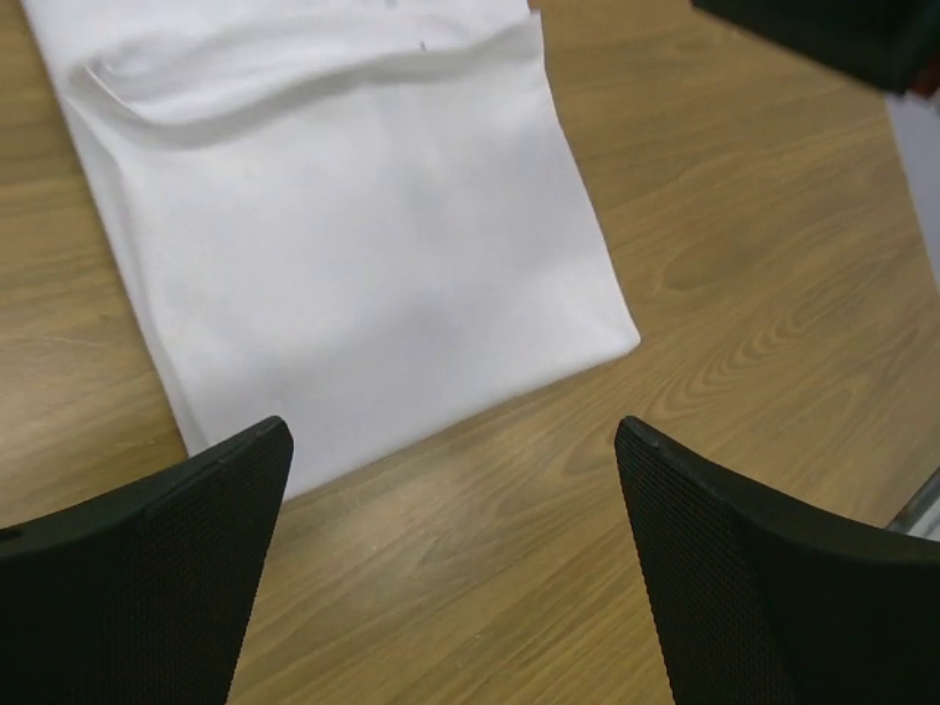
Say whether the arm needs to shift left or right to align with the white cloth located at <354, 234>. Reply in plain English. Left, I think.
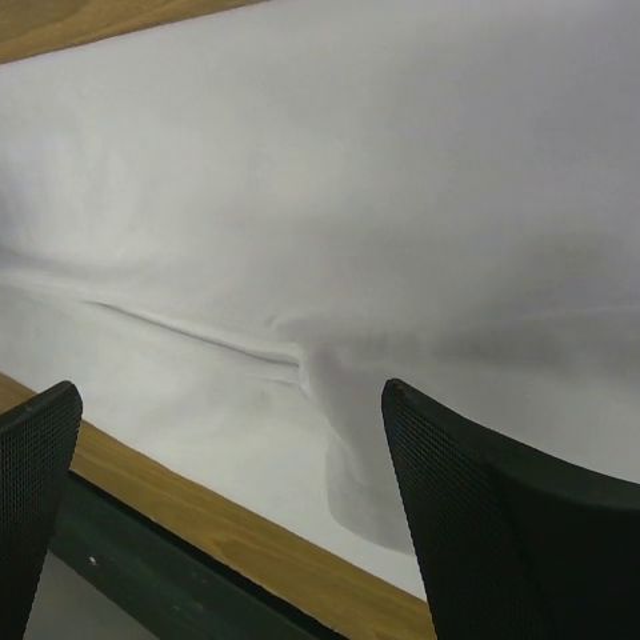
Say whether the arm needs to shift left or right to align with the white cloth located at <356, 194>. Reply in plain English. Right, I think.
